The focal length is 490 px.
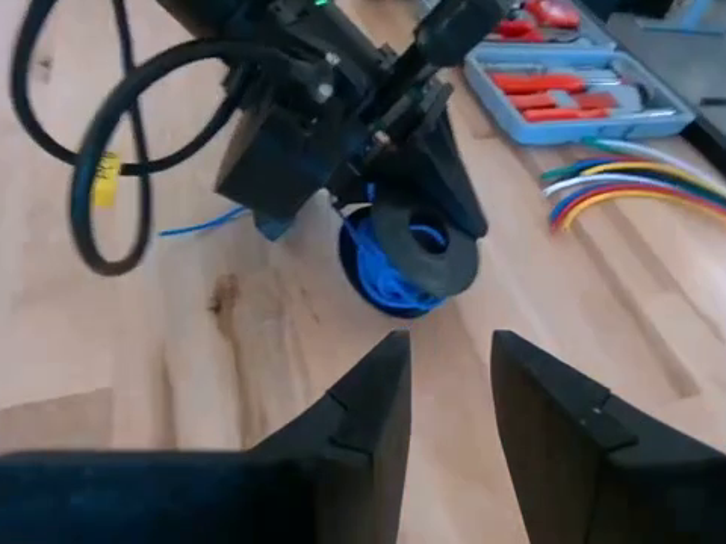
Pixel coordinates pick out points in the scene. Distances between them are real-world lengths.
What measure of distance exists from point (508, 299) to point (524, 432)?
22.3 cm

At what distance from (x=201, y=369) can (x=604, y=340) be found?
0.746 feet

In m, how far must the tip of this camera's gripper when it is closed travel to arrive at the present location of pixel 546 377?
0.032

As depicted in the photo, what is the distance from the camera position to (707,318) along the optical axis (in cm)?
30.9

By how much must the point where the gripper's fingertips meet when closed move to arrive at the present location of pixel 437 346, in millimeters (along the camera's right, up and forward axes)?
(21, -23, 161)

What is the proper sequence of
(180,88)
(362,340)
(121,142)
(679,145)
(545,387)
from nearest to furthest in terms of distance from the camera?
(545,387) → (362,340) → (121,142) → (180,88) → (679,145)

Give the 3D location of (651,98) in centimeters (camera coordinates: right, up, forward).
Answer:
(28.2, 17.0, 45.5)

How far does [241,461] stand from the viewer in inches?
1.39

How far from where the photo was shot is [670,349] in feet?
0.942

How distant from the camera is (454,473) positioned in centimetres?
22.5

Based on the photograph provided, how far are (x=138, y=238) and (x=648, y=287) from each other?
0.322 metres

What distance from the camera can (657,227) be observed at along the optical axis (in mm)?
361

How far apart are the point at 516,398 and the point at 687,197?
1.285 feet

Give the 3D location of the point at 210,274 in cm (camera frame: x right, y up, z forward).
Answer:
(-8.4, -0.1, 28.2)

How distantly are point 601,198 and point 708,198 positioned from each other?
4.08 inches

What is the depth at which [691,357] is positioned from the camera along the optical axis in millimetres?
286

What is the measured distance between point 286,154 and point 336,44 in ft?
0.221

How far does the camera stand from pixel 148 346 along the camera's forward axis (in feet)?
0.818

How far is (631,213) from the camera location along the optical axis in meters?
0.368

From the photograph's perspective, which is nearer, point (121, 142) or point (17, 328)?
point (17, 328)

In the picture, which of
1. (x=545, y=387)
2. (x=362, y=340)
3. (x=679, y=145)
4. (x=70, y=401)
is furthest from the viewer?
(x=679, y=145)

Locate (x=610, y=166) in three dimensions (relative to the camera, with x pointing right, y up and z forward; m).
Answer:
(0.205, 0.087, 0.389)

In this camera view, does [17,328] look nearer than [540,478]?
No

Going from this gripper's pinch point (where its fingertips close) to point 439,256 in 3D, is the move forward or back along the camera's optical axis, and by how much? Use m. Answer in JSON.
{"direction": "forward", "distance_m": 0.143}

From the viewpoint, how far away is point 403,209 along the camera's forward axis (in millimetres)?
253

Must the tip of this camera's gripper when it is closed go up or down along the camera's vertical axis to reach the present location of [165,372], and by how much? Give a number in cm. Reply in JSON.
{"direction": "down", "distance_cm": 2.9}
